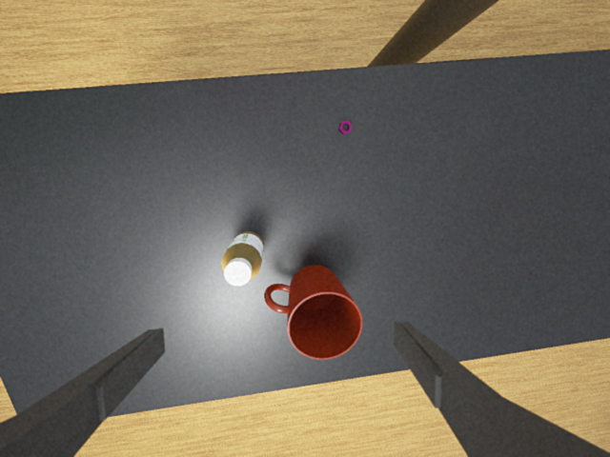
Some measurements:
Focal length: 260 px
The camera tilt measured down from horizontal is 76°.
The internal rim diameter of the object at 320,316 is 0.091 metres.
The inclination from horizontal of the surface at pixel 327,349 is 88°.
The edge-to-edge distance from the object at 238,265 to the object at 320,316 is 0.030 metres.
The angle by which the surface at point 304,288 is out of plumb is 3°.
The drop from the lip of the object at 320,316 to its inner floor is 0.106 metres.
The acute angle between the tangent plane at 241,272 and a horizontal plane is 0°.
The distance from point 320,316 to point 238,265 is 0.187 metres.
